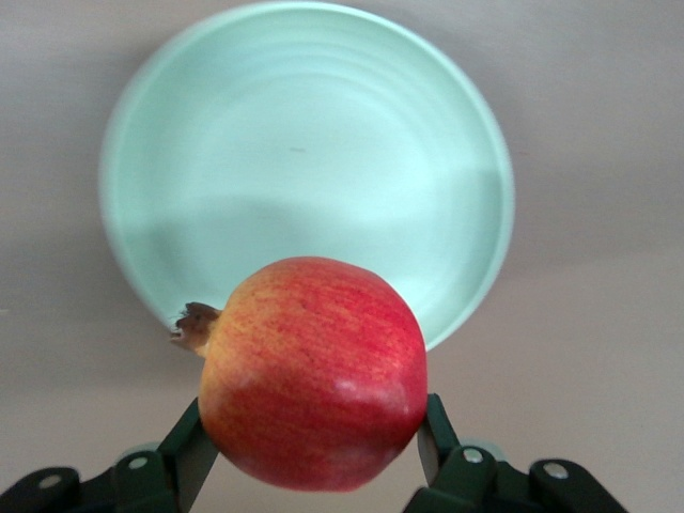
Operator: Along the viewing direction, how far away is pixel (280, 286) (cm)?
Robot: Depth: 12.3 centimetres.
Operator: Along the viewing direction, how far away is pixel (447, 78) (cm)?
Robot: Depth: 20.9 centimetres.
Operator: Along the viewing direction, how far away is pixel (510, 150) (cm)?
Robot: Depth: 23.8 centimetres.
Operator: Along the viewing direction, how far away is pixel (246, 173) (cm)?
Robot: Depth: 24.4 centimetres.
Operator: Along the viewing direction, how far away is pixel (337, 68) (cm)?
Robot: Depth: 21.7 centimetres.
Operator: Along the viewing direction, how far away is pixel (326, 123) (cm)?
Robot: Depth: 23.1 centimetres.
